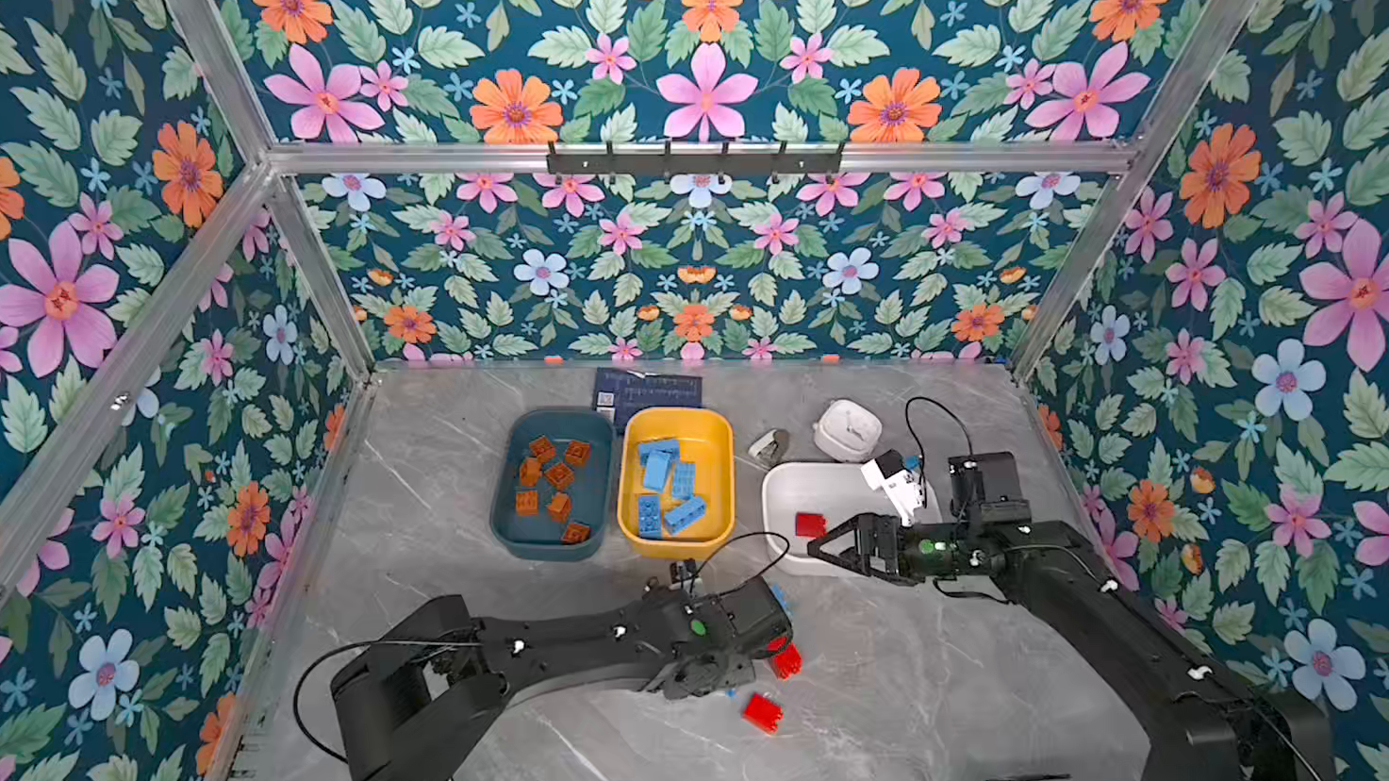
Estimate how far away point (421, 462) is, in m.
1.09
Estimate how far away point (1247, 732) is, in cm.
44.9
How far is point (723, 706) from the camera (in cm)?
85.6
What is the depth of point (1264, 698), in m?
0.44
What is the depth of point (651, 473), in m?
1.05
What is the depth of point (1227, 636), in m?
0.84
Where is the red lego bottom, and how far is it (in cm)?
(758, 710), 85.3 cm
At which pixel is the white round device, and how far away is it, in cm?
(847, 431), 108.6 cm
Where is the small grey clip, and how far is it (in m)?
(769, 449), 1.085 m
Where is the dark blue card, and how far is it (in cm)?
(620, 392), 116.3 cm
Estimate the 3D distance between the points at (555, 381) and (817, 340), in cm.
46.6
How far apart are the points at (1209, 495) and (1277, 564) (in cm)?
11.3
